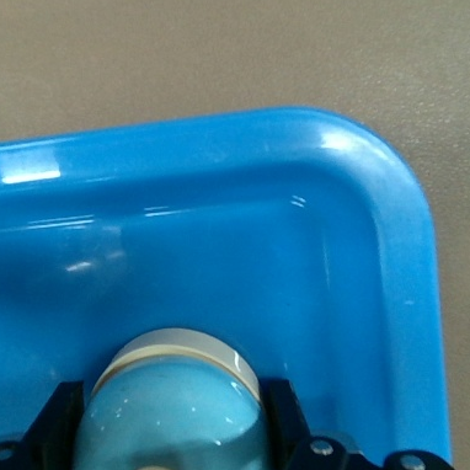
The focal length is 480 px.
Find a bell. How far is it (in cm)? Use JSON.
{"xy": [172, 427], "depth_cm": 12.0}
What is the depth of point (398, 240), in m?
0.120
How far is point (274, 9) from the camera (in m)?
0.149
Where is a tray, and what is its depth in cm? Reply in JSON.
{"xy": [400, 250], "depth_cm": 12.0}
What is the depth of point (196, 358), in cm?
13.8
